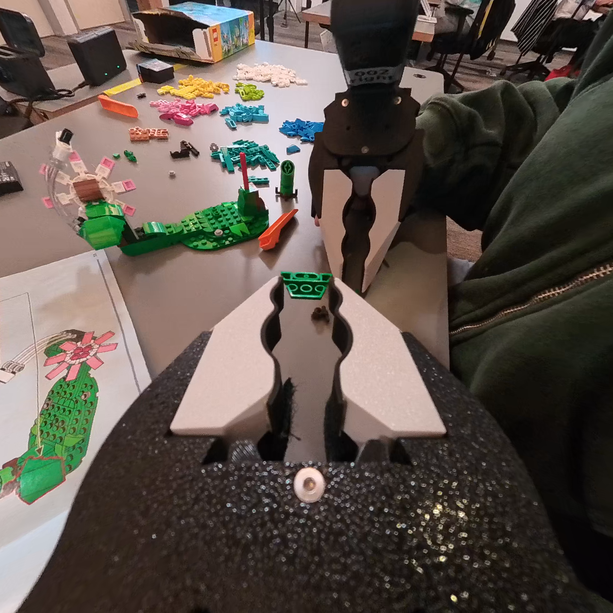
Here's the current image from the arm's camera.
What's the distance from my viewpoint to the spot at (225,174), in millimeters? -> Looking through the camera, the spot at (225,174) is about 333 mm away.
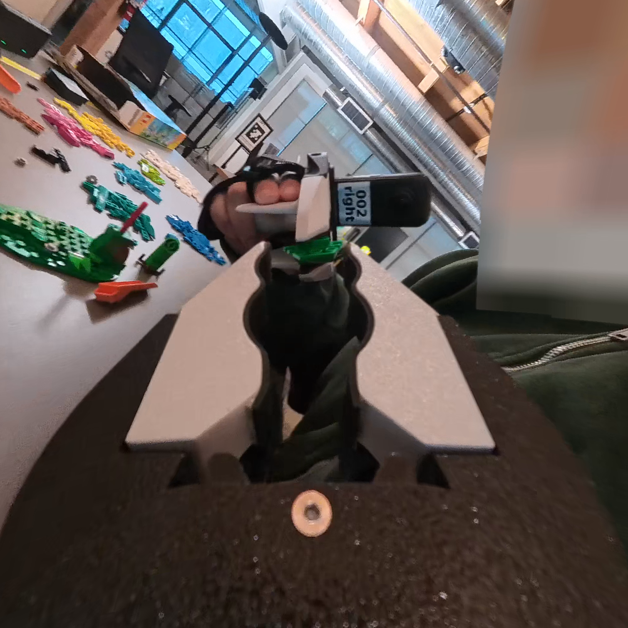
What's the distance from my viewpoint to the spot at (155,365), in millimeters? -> Looking through the camera, the spot at (155,365) is about 79 mm away.
